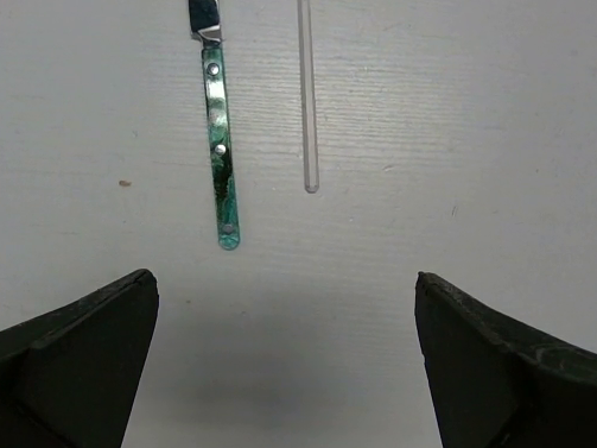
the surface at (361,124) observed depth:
11.0 inches.
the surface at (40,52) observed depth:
10.5 inches.
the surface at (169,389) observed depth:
11.2 inches.
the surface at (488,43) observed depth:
11.0 inches.
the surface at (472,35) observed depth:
10.9 inches.
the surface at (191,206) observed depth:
10.9 inches.
